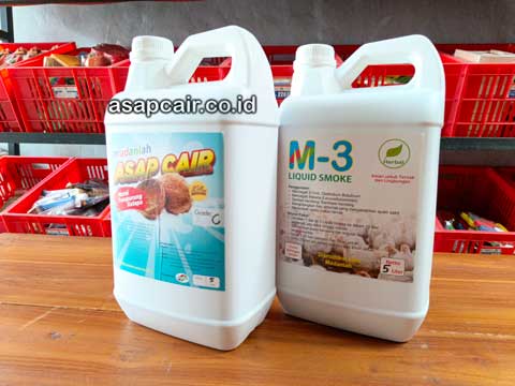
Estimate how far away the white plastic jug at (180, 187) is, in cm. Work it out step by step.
Edge pixels: (215, 28), (215, 349)
True span ~ 37.2 cm
Span in the image = 349 - 28 = 321 px
Focal length ~ 340 px
Depth = focal length * true span / span in the image = 340 * 37.2 / 321 = 39.4 cm
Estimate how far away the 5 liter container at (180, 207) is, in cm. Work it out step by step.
Edge pixels: (223, 26), (223, 350)
True span ~ 37.6 cm
Span in the image = 350 - 26 = 324 px
Depth = focal length * true span / span in the image = 340 * 37.6 / 324 = 39.5 cm
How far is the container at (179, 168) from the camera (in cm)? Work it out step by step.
Edge pixels: (224, 26), (222, 350)
True span ~ 37.6 cm
Span in the image = sqrt((224 - 222)**2 + (350 - 26)**2) = 324 px
Depth = focal length * true span / span in the image = 340 * 37.6 / 324 = 39.5 cm
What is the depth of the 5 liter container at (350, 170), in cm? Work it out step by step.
Edge pixels: (369, 42), (346, 330)
True span ~ 35.4 cm
Span in the image = sqrt((369 - 346)**2 + (330 - 42)**2) = 289 px
Depth = focal length * true span / span in the image = 340 * 35.4 / 289 = 41.6 cm
